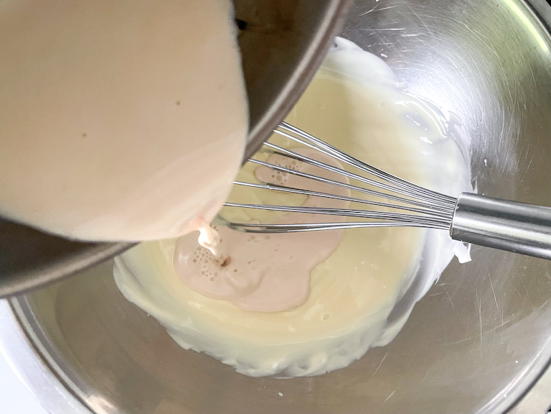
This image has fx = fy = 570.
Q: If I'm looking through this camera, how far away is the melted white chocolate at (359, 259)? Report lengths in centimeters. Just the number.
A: 27.6
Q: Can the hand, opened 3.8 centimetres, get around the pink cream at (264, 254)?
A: no
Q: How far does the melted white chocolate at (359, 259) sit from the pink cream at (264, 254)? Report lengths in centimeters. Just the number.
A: 4.6
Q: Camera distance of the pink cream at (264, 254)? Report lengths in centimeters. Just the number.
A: 27.3
